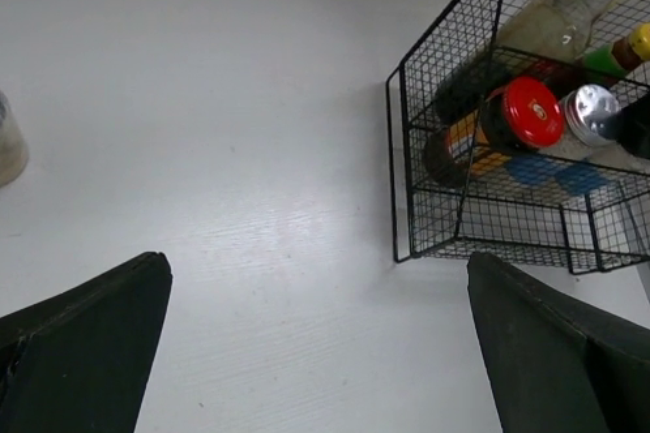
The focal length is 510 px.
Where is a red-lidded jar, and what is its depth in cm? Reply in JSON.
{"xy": [521, 115], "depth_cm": 43.5}
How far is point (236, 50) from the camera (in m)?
0.550
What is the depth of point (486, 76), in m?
0.426
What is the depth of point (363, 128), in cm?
57.9
